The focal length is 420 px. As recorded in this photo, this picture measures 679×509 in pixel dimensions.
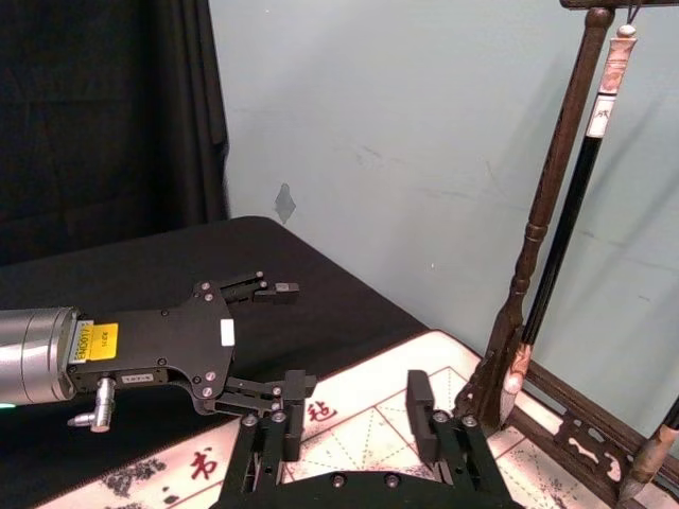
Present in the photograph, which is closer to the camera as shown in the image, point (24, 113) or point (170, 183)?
point (24, 113)

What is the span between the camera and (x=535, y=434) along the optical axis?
11.81 inches

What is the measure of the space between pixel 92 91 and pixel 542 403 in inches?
34.99

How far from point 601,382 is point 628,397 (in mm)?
22

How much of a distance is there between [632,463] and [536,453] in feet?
0.410

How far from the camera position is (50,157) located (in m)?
0.786

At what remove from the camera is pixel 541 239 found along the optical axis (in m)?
0.265

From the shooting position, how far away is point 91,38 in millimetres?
753

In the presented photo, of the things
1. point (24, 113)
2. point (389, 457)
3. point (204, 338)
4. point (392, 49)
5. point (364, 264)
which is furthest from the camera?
point (24, 113)

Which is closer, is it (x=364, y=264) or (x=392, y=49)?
(x=392, y=49)

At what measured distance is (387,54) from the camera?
46.5 cm

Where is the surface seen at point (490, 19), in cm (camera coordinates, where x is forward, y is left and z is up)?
(36.2, -13.4, 20.6)

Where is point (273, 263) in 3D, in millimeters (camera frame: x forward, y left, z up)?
(624, 95, -13)

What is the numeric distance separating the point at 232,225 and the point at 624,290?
587mm

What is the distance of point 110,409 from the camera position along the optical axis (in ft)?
0.807

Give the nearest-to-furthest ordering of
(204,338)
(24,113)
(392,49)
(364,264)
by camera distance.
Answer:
(204,338), (392,49), (364,264), (24,113)

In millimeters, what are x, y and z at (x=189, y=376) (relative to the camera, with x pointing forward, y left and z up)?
(253, 90, -75)

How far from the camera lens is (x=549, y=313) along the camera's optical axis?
1.263ft

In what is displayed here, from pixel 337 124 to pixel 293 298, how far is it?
0.323m

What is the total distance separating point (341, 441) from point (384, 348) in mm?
129

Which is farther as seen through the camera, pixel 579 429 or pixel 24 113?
pixel 24 113

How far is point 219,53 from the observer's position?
799mm

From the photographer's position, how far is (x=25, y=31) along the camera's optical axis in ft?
2.293
